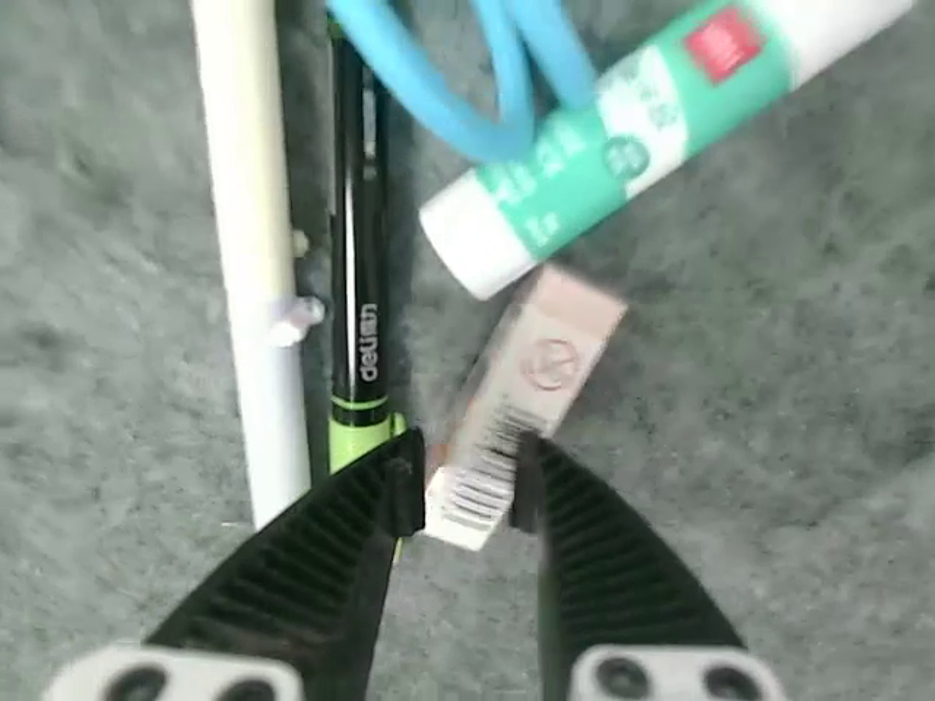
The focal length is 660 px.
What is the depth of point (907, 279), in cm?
13.1
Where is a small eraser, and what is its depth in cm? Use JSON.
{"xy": [533, 373], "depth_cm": 12.1}
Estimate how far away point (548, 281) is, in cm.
11.7
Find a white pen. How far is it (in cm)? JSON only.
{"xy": [252, 263], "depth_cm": 12.2}
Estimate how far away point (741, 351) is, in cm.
13.6
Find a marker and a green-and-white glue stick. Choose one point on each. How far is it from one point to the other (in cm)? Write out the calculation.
Marker: pixel (358, 292), depth ≈ 12.5 cm
Green-and-white glue stick: pixel (643, 123), depth ≈ 10.8 cm
Offset in the image plane ≈ 5.6 cm
Depth offset = 12.5 - 10.8 = 1.7 cm
Straight-line distance = √(offset in the image plane² + depth offset²) = √(5.6² + 1.7²) = 5.9 cm
